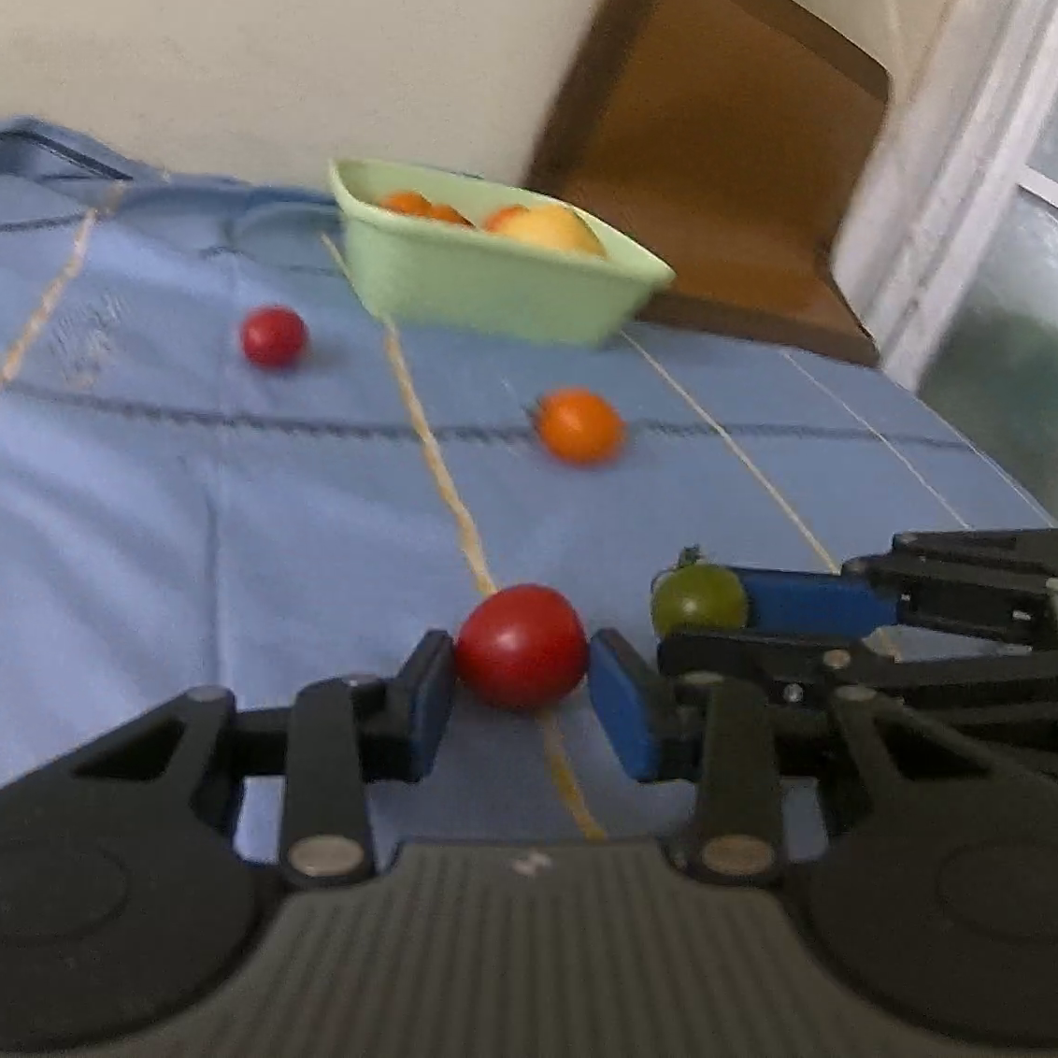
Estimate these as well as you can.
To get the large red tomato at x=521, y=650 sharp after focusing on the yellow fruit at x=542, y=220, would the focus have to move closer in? Yes.
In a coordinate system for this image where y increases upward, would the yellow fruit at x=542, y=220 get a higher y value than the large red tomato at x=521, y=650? Yes.
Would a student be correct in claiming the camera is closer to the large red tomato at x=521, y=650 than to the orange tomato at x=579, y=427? Yes.
